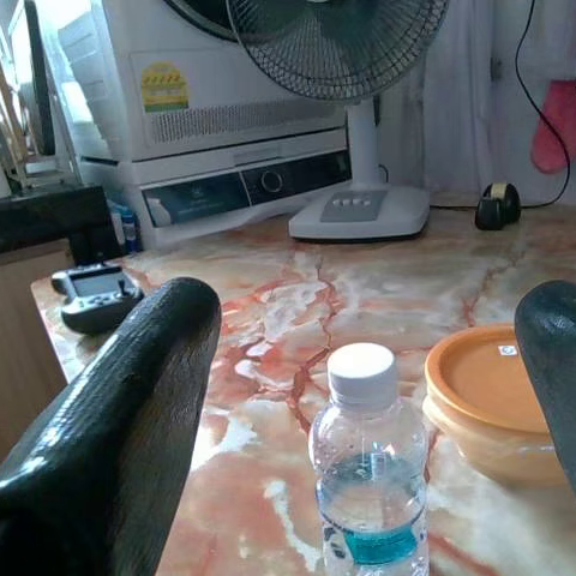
Input: Does the white ribbed cap located at (361, 369) measure under 7.1 cm across? Answer in JSON.
Output: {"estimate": true}
Input: Where the bottle located at (366, 437) currently is, that's where the white ribbed cap located at (361, 369) should go; what's the move in the camera's left/right, up/down and forward/back directions? I need it in centimetres. Count left and down and forward as positive. Answer in JSON.
Output: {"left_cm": -0.2, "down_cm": 3.0, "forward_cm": 0.5}
